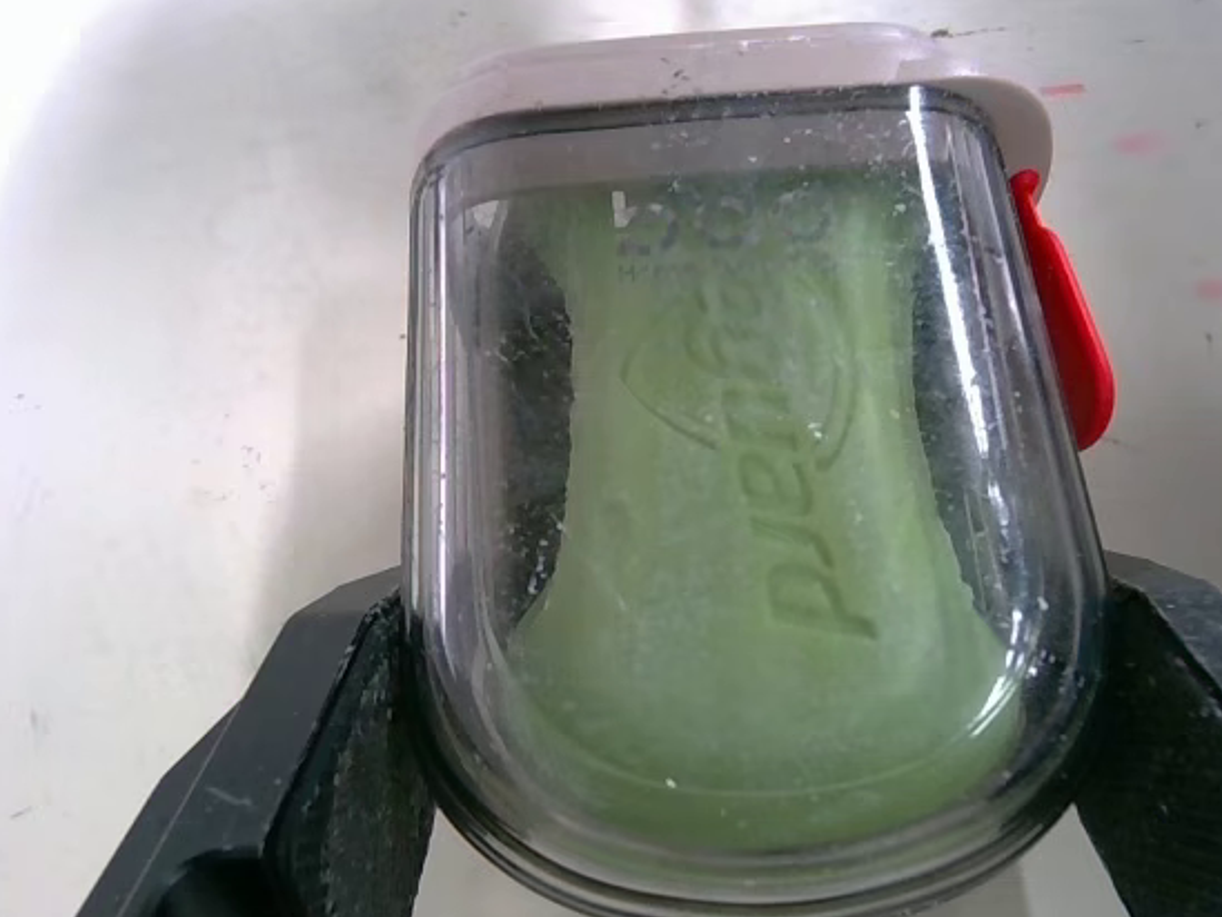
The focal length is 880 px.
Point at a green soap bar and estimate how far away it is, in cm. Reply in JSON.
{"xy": [755, 662], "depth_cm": 7.5}
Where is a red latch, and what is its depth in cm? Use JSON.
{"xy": [1082, 363], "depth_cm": 9.6}
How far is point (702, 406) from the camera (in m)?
0.083
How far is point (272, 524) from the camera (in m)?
0.140
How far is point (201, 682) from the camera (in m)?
0.127
